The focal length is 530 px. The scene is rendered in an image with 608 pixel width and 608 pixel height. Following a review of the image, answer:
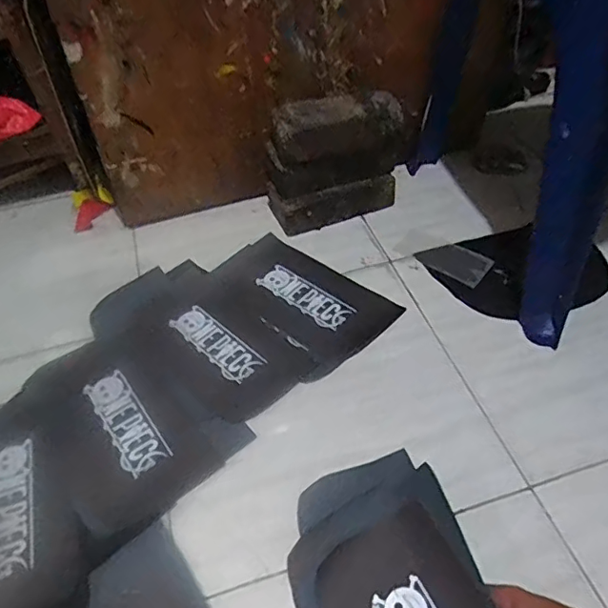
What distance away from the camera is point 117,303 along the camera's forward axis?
804 millimetres

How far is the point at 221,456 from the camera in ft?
2.105

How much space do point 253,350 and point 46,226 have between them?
0.480 metres

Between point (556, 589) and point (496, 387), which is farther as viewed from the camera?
point (496, 387)

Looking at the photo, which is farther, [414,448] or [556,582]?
[414,448]

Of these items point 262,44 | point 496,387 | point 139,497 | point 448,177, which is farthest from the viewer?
point 448,177

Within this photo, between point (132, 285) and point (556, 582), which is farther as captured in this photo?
point (132, 285)

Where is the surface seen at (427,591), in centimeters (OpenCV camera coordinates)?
(12.1, 28.1, 51.9)

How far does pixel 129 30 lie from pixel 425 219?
53.0cm

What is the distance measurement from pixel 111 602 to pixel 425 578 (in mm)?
318

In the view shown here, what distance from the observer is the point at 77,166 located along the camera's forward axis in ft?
3.038

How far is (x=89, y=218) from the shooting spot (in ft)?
3.090

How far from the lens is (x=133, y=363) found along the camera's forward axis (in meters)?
0.739

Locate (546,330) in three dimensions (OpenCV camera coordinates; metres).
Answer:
(0.327, 0.035, 0.716)

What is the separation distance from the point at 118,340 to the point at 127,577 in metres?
0.326

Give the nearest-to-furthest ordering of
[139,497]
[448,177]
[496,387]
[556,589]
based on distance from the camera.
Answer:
[556,589] < [139,497] < [496,387] < [448,177]

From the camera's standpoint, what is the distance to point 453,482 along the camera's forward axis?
59.3 centimetres

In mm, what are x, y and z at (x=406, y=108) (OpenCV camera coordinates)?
(182, -349, 945)

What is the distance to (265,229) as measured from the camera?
36.10 inches

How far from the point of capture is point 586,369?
2.285 feet

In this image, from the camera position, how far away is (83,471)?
2.088 ft

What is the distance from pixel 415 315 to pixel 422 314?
1.0cm

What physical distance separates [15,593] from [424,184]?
33.03 inches
